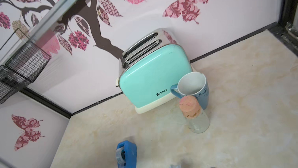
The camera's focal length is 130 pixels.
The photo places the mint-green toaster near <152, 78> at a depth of 17.5 in.
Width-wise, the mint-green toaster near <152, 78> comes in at 9.5 in.
